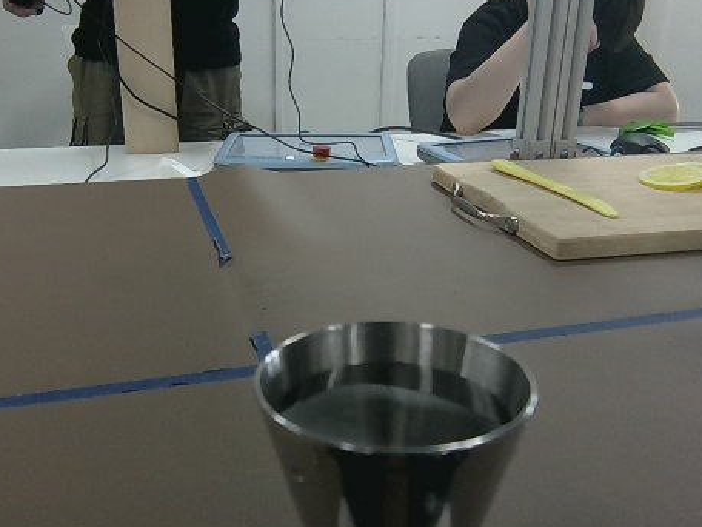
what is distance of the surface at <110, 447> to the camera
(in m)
0.300 meters.
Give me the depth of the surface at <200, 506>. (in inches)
10.6 inches.
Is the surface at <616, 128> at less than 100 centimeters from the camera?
No.
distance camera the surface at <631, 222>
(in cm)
55.7 centimeters.
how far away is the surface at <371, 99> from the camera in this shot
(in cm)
275.6 centimeters.
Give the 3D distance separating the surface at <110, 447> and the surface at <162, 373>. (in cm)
6.3 centimeters.
